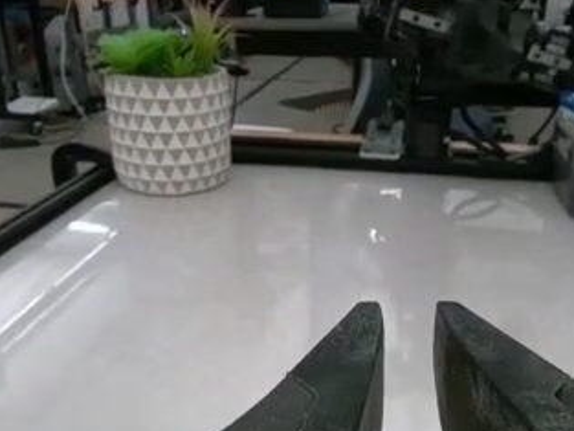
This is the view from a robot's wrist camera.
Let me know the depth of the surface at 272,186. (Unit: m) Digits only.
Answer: 0.695
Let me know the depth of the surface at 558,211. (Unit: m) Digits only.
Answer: 0.607
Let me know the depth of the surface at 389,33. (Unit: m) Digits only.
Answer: 0.534
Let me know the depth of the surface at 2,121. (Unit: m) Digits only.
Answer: 4.568
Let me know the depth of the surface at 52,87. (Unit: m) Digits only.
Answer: 4.759
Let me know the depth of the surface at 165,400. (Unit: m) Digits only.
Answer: 0.350
